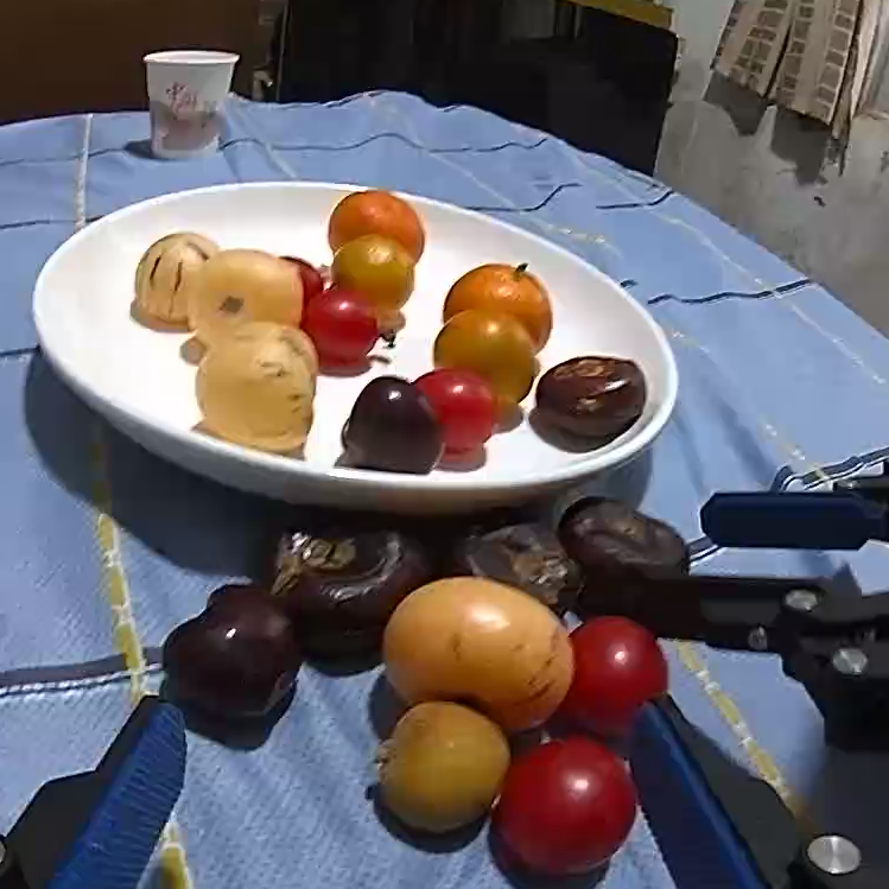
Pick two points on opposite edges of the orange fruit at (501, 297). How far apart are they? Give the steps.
True size ≈ 4.2 cm
Opposite edges: (456, 282), (552, 315)
Size in pixels = √((552 - 456)² + (315 - 282)²) = 102 px
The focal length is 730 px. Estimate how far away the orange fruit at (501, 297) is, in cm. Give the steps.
Depth = focal length × true size / size in pixels = 730 × 4.2 / 102 = 30.1 cm
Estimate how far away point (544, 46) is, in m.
1.350
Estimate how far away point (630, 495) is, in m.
0.265
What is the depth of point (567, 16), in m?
1.319
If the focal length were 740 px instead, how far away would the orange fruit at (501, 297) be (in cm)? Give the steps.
Depth = focal length × true size / size in pixels = 740 × 4.2 / 102 = 30.5 cm
